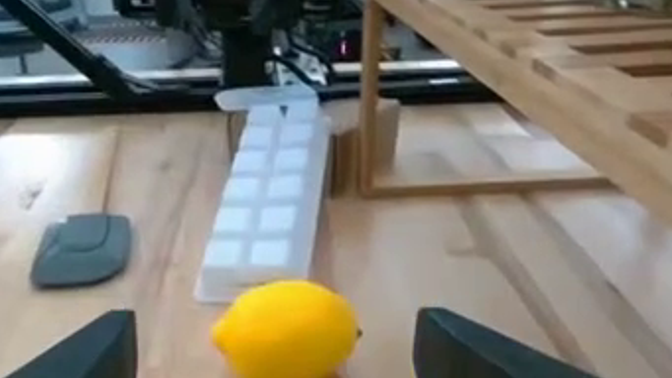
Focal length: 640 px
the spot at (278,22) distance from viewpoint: 51 centimetres
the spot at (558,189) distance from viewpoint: 53 centimetres
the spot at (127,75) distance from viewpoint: 69 centimetres
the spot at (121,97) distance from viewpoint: 69 centimetres
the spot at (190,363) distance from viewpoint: 32 centimetres
